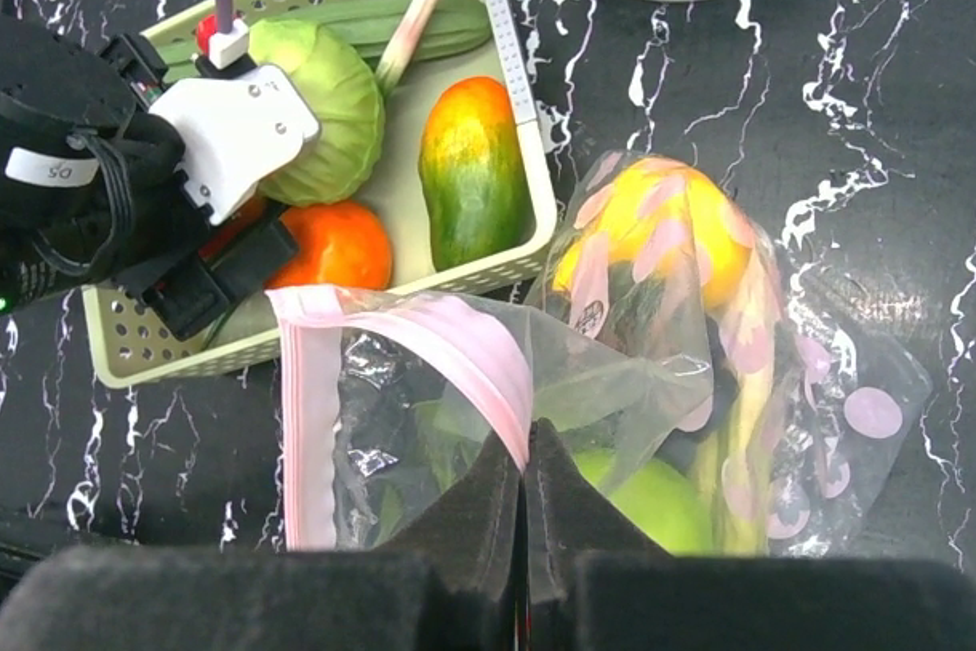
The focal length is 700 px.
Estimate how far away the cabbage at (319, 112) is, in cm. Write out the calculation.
True size: about 9.3 cm
Edge pixels: (313, 22), (326, 202)
Size in pixels = sqrt((326 - 313)^2 + (202 - 22)^2) = 180 px
Distance = focal length * true size / size in pixels = 700 * 9.3 / 180 = 36.2 cm
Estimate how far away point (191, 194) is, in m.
0.33
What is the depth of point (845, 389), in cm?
37.0
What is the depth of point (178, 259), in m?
0.36
